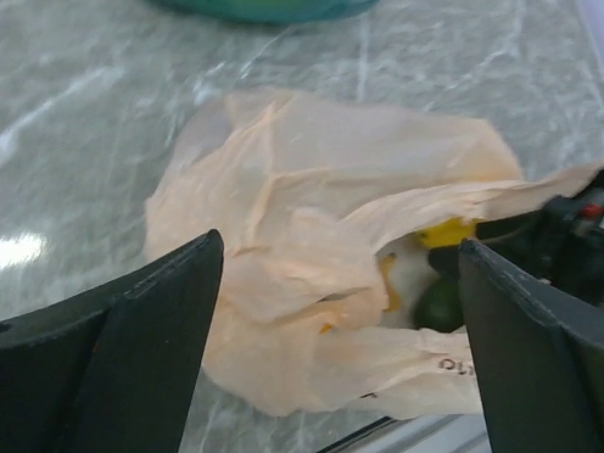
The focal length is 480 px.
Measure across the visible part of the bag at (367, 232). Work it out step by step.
True size ~ 20.3 cm
Edges: (340, 407), (388, 106)
Apparent size = sqrt((388 - 340)**2 + (407 - 106)**2) = 305 px
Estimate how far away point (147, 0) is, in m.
0.374
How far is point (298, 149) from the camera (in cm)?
28.7
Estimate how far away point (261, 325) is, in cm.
23.7
